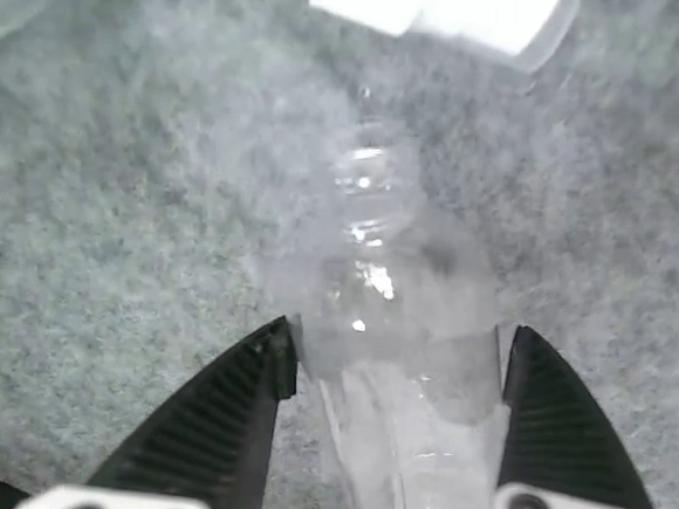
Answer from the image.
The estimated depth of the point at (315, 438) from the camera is 6.5 in.
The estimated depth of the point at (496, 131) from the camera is 4.5 in.
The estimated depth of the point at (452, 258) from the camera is 5.1 in.
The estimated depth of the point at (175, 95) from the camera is 4.5 in.
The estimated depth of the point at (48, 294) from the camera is 5.6 in.
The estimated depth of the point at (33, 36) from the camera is 4.3 in.
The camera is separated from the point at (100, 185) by 5.0 in.
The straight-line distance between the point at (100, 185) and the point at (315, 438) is 3.8 in.
